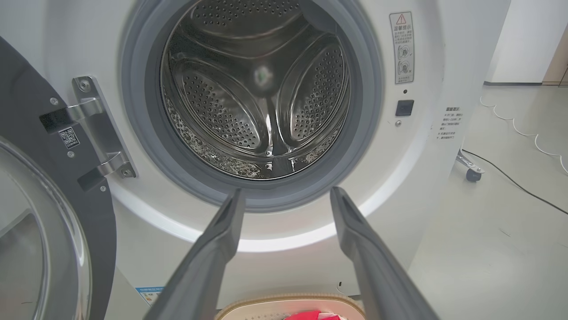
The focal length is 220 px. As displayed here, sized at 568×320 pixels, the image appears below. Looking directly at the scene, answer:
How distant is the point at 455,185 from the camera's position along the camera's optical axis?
832 millimetres

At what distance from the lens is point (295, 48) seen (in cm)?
51.7

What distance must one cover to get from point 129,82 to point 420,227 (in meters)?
0.466

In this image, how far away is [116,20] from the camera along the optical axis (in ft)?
0.679

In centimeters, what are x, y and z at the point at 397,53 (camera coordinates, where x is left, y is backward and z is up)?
(-12.7, -23.8, 11.6)

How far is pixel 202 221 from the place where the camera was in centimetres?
34.6

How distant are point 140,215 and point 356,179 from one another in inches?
12.57

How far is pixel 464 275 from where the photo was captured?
51.8 cm

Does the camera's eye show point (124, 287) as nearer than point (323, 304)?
No

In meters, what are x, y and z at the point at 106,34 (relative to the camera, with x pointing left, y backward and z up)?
(0.182, -0.212, 0.126)

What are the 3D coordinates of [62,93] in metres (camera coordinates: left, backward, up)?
(0.245, -0.228, 0.071)

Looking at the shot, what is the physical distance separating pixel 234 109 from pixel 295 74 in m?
0.191

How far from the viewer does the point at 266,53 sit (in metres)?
0.527

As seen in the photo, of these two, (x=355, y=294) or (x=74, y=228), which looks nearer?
(x=74, y=228)

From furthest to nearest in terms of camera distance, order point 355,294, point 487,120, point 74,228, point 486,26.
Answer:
point 487,120, point 355,294, point 486,26, point 74,228

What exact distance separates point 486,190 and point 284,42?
911 millimetres

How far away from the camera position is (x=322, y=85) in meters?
0.557

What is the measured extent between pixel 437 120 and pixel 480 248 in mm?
566

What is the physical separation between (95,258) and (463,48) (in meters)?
0.464

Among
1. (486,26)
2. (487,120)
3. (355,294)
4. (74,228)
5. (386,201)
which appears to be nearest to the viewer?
(74,228)

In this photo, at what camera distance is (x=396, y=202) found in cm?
32.5

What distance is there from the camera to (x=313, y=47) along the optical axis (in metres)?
0.510

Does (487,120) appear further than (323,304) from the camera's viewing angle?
Yes
